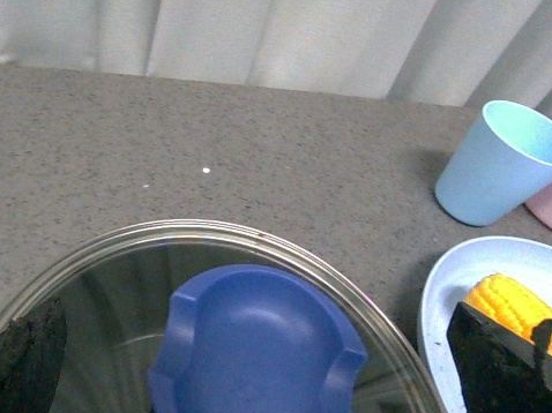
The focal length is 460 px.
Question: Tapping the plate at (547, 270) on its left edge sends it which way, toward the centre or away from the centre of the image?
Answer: away from the centre

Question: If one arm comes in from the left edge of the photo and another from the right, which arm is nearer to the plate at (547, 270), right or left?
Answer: right

